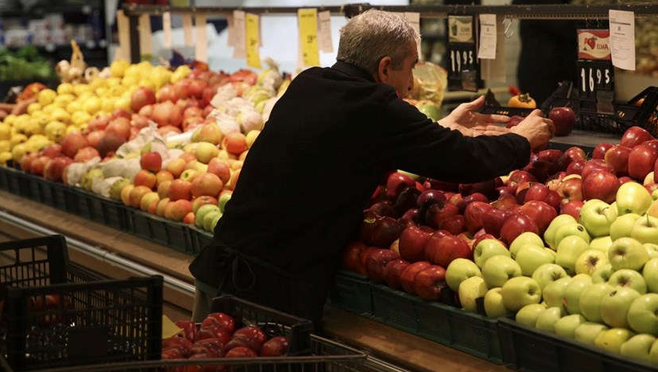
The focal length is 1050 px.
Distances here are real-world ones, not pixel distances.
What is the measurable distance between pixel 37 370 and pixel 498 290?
117 centimetres

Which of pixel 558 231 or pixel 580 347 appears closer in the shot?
pixel 580 347

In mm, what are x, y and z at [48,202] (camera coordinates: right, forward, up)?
(-1467, 5561, -85)

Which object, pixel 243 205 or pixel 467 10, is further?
pixel 467 10

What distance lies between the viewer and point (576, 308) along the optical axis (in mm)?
2548

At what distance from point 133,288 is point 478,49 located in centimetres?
192

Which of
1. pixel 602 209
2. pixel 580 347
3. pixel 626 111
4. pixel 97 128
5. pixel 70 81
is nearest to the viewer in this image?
pixel 580 347

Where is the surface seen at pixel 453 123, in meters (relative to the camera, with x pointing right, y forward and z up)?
(0.42, 3.56, 0.21)

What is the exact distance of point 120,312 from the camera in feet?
8.34

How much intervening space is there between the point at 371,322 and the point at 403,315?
0.46 feet

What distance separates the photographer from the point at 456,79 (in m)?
4.08

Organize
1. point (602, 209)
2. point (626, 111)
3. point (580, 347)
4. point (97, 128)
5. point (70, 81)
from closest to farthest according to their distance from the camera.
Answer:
1. point (580, 347)
2. point (602, 209)
3. point (626, 111)
4. point (97, 128)
5. point (70, 81)

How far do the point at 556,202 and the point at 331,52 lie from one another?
1.90 meters

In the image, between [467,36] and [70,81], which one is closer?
[467,36]

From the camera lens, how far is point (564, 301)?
102 inches

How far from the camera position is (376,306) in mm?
3174

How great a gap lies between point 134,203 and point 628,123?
7.18 ft

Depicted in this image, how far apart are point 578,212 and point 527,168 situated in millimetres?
509

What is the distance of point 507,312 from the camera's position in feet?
8.96

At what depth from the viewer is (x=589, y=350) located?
2.37 meters

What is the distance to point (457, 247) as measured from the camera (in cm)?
303

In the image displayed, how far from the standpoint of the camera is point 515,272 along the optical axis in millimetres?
2784

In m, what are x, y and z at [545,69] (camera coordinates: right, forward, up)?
(1.48, 7.16, 0.80)
